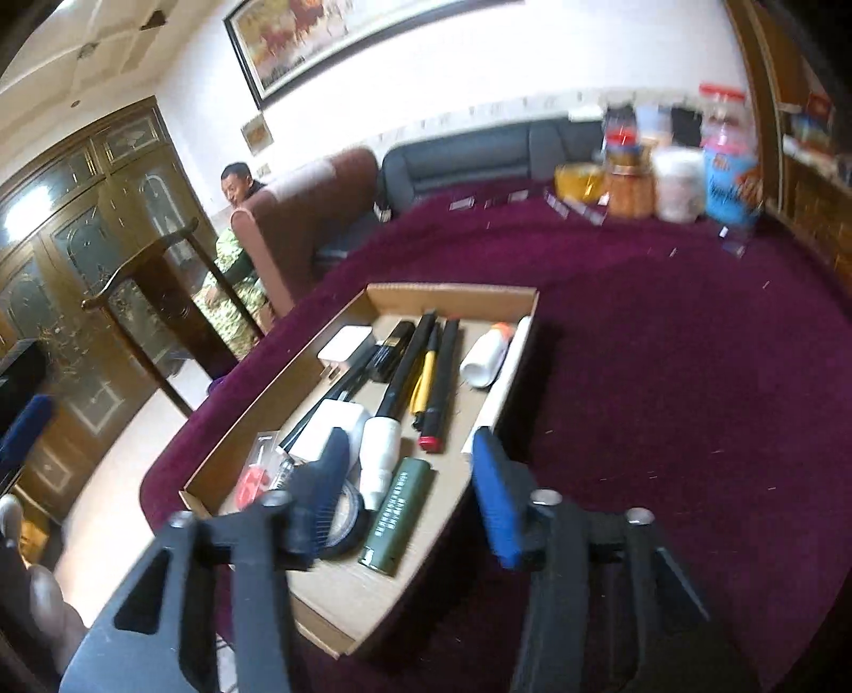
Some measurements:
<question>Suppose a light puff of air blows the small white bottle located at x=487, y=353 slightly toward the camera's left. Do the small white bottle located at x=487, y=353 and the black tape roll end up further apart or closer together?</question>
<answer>closer together</answer>
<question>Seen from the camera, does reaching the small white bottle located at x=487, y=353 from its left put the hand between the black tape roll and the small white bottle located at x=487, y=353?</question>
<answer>yes</answer>
